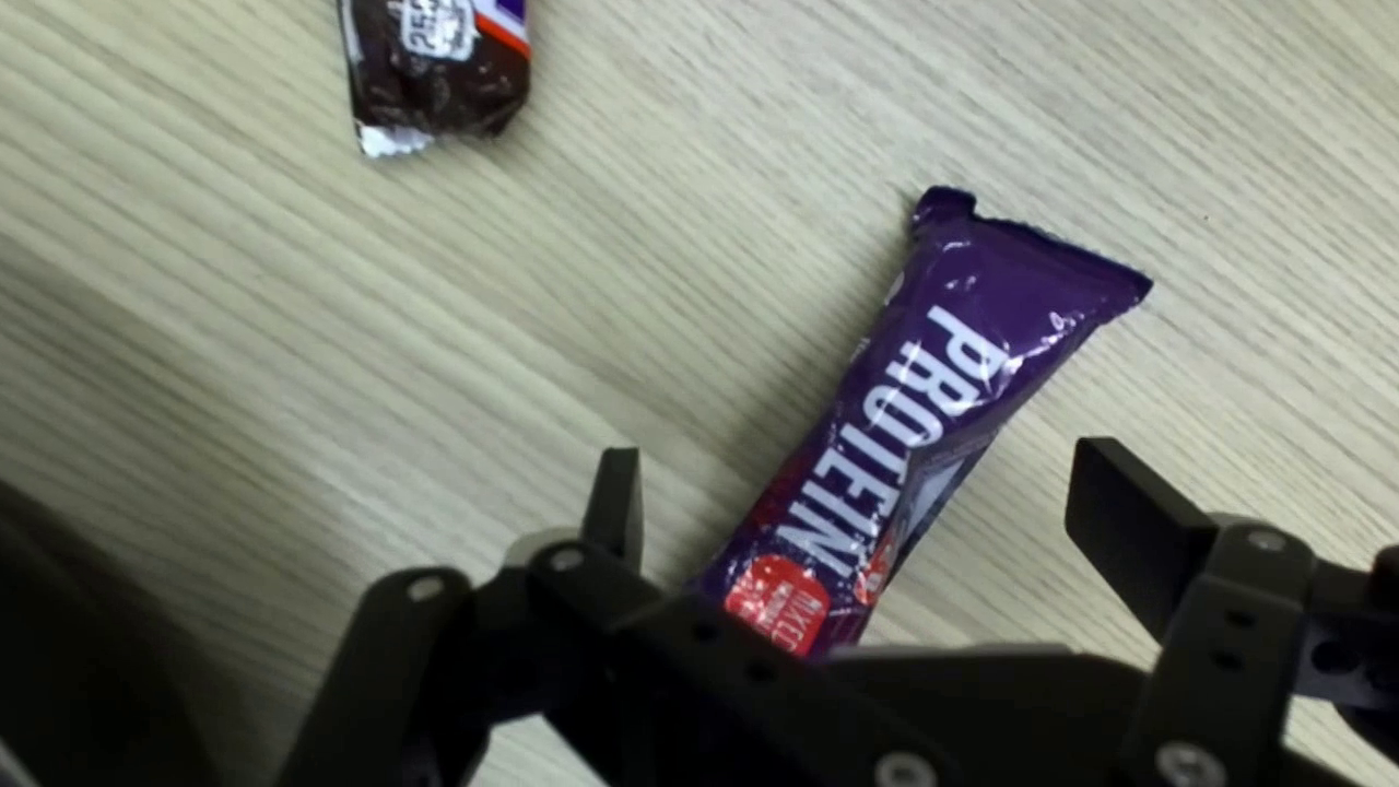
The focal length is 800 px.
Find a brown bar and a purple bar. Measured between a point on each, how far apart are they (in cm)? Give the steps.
Brown bar: at (443, 66), depth ≈ 14.2 cm
Purple bar: at (873, 437), depth ≈ 15.4 cm
Difference across the image ≈ 10.4 cm
Depth difference = 15.4 - 14.2 = 1.2 cm
Straight-line distance = sqrt(difference across the image^2 + depth difference^2) = sqrt(10.4^2 + 1.2^2) = 10.5 cm
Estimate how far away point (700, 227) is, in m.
0.175
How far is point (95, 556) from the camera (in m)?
0.178
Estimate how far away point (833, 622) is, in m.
0.161
